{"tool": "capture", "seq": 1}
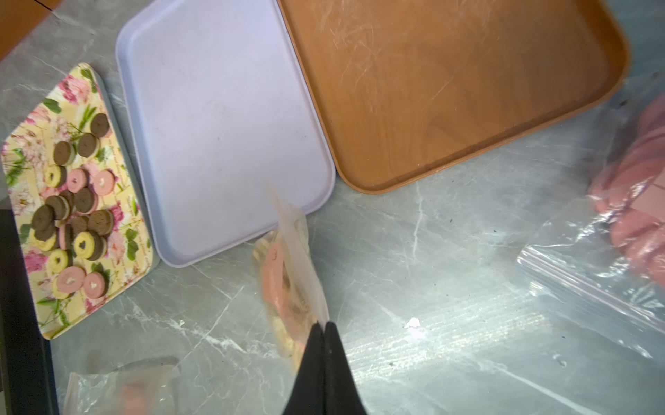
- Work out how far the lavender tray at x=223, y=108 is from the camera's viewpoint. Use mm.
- 265 mm.
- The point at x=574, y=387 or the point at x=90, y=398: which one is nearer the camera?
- The point at x=574, y=387.
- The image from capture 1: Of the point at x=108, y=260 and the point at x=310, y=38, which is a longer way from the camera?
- The point at x=108, y=260.
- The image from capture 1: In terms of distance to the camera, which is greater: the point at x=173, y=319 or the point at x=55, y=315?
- The point at x=55, y=315.
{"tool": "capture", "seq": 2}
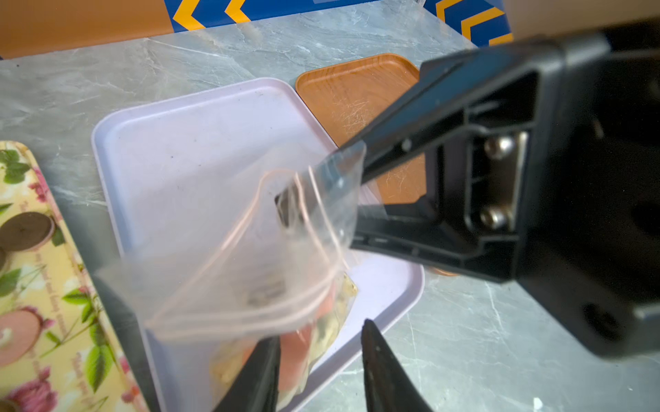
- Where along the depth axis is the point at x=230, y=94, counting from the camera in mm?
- 294 mm.
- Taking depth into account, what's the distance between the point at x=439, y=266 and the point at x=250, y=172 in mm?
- 210 mm.
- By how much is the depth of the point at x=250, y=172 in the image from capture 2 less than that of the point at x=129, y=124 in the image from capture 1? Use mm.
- 59 mm.
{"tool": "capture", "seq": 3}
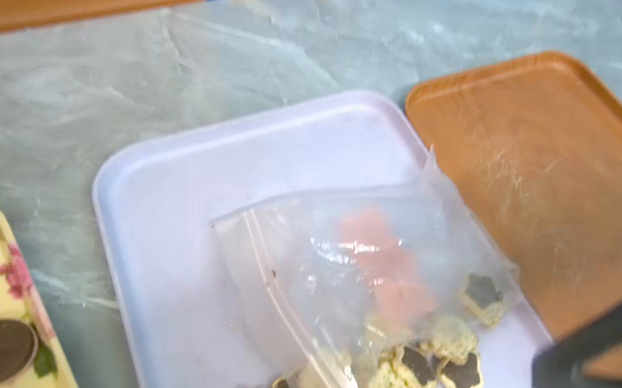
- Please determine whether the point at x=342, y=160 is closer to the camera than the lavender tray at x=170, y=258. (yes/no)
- No.
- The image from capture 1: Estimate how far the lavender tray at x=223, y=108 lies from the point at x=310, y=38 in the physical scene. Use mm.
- 119 mm.
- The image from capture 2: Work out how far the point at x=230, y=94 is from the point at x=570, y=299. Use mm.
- 334 mm.
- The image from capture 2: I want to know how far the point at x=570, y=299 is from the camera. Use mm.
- 61 mm.
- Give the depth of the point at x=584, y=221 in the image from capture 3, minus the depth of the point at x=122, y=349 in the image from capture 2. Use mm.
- 138 mm.
